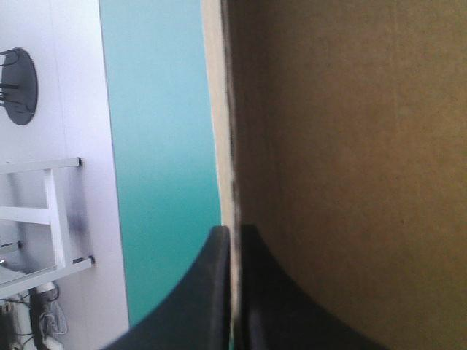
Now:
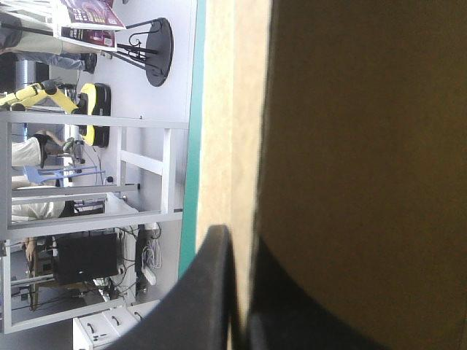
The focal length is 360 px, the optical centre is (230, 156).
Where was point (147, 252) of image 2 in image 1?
[45, 319]
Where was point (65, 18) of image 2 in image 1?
out of view
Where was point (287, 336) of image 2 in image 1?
on the gripper
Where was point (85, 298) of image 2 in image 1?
out of view
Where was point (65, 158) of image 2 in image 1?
out of view
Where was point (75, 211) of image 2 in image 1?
out of view
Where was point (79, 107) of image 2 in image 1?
out of view
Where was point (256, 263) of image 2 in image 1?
on the gripper
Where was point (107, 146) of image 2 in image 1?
out of view
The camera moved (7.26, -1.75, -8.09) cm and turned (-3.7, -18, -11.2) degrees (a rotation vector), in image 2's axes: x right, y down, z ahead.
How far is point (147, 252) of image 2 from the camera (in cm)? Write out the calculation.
In image 1: (45, 319)
Lens distortion: small
Without the rotation = (45, 319) rotated by (3.7, 18, 11.2) degrees = (152, 253)
Disparity in x = 152 - 147 = 5 px, too small to triangulate
Depth: about 295.7 cm
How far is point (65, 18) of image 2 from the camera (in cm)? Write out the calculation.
In image 1: out of view, so can't triangulate
Depth: about 202.4 cm
